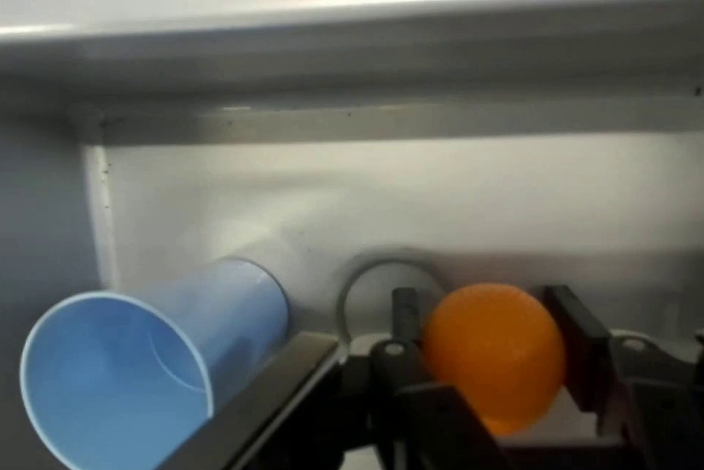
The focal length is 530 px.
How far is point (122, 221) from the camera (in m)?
0.187
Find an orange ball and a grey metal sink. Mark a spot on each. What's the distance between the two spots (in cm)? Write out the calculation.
Orange ball: pixel (496, 356), depth ≈ 13.7 cm
Grey metal sink: pixel (440, 178), depth ≈ 16.5 cm
Difference across the image ≈ 5.2 cm
Depth difference = 16.5 − 13.7 = 2.8 cm
Straight-line distance = √(difference across the image² + depth difference²) = √(5.2² + 2.8²) = 5.9 cm
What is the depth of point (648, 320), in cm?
16.3
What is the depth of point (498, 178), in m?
0.162
